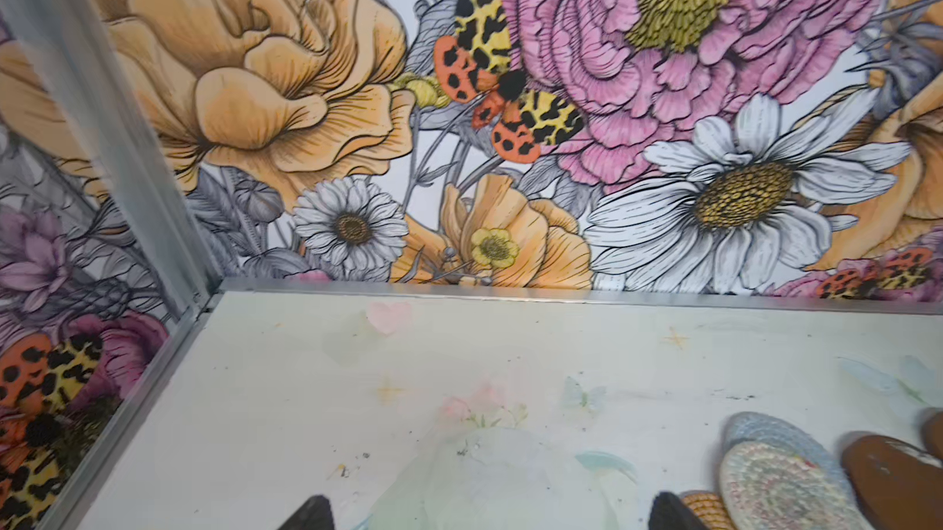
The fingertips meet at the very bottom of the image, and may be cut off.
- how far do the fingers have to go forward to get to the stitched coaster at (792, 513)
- About 14.5 cm
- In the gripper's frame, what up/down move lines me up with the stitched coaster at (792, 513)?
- Down: 20.2 cm
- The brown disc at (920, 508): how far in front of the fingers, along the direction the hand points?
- About 15.4 cm
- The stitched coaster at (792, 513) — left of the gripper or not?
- Nope
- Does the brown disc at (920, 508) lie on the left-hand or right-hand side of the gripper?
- Right
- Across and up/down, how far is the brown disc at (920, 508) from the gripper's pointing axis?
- Right: 36.2 cm, down: 21.0 cm
